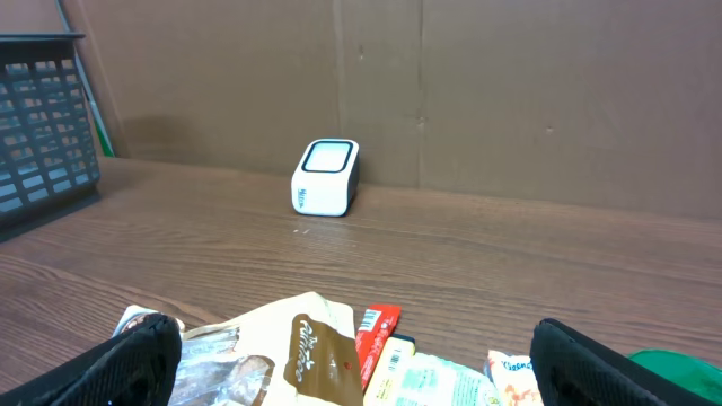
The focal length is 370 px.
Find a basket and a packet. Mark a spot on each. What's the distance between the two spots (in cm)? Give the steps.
Basket: at (49, 161), depth ≈ 56.8 cm
Packet: at (508, 368), depth ≈ 26.9 cm
Difference in the image plane ≈ 62.3 cm
Depth difference = 56.8 - 26.9 = 29.9 cm
Total distance = sqrt(difference in the image plane^2 + depth difference^2) = sqrt(62.3^2 + 29.9^2) = 69.1 cm
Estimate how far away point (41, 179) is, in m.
0.562
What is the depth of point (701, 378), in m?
0.193
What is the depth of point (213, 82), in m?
0.739
